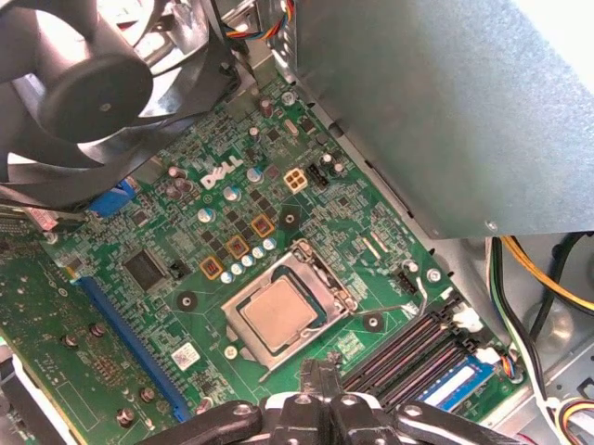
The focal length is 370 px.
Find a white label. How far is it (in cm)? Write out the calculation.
Pixel: (187, 356)
Endpoints: (176, 363), (194, 349)
Size in pixels = √((194 − 176)² + (363 − 349)²) = 23 px
Physical size ≈ 1.3 cm
Distance from the camera = focal length × physical size ÷ size in pixels = 370 × 1.3 ÷ 23 = 20.9 cm
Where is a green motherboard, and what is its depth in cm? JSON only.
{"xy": [263, 183], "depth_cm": 21.3}
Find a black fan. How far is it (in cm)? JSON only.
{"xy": [77, 83], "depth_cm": 10.2}
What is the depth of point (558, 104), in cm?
8.0
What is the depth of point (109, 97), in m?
0.12
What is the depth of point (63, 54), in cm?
9.8
